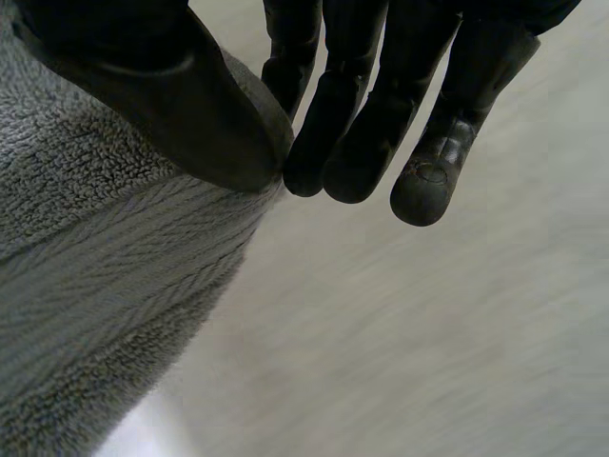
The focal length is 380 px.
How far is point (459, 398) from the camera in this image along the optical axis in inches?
19.65

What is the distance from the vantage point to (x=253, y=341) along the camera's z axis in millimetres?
514

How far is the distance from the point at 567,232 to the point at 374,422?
1.183ft

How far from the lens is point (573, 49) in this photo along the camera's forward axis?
0.493 metres

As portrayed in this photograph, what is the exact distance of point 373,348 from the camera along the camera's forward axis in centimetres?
51.0

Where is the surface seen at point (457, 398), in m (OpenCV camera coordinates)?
(0.210, 0.232, 0.499)

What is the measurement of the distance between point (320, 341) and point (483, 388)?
0.744 ft

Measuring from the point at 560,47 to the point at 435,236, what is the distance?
0.990 ft

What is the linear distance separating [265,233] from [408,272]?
0.205m

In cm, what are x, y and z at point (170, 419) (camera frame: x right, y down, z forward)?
(-17.9, 26.7, 51.1)

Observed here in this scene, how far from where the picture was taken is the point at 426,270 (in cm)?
50.7

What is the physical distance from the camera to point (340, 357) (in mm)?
512

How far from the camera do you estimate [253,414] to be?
50.5 cm

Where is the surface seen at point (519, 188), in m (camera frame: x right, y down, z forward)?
(0.292, -0.049, 0.499)

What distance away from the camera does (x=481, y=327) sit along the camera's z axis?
0.498m

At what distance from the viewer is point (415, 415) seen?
0.504m

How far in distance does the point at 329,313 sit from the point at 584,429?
35.5 cm

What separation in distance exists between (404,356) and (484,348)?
0.106 metres
